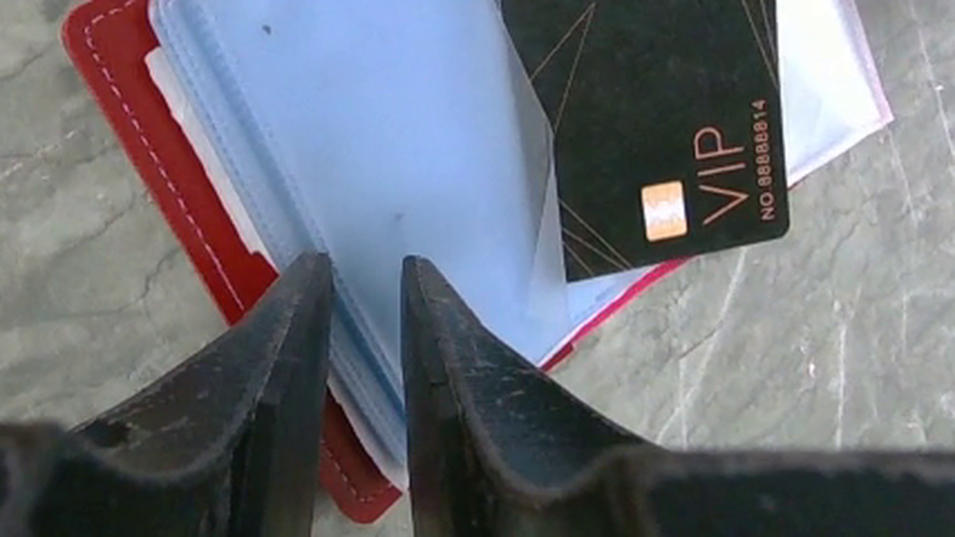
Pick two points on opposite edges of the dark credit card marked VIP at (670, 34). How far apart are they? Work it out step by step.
Actual size ≈ 5.2 cm
Edges: (524, 64), (774, 14)
Apparent size = √((774 - 524)² + (64 - 14)²) = 255 px
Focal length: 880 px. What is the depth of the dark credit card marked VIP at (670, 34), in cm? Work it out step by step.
Depth = focal length × actual size / apparent size = 880 × 5.2 / 255 = 17.9 cm
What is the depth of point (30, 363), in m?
0.140
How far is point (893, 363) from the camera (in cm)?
22.8
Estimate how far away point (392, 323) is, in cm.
15.8
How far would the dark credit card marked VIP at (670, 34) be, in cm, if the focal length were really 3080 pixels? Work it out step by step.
Depth = focal length × actual size / apparent size = 3080 × 5.2 / 255 = 62.8 cm
